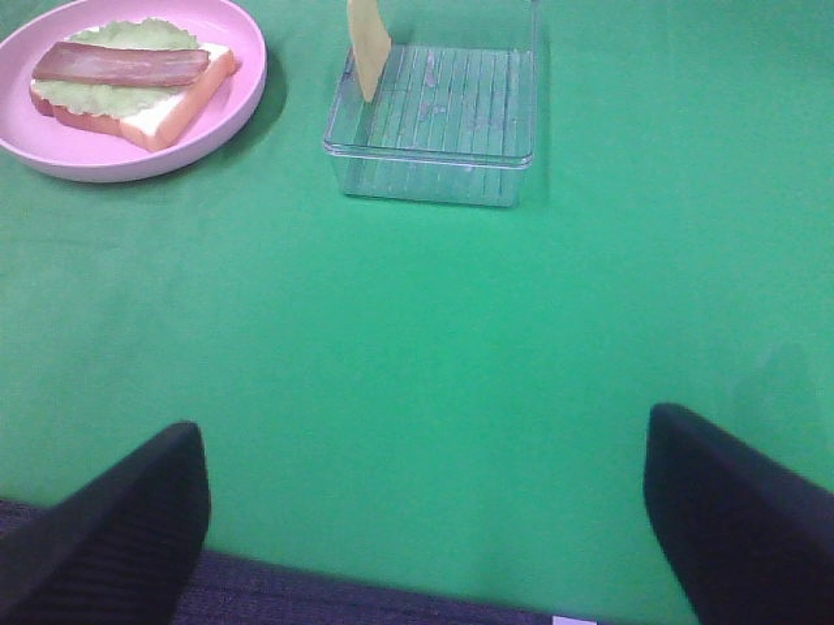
How far forward must the end effector still travel before its fingertips draw level with the plate at (x=59, y=150)? In inches, please. Digits only. Answer: 14.8
The plate at (x=59, y=150) right of the gripper? (Y/N) Answer: N
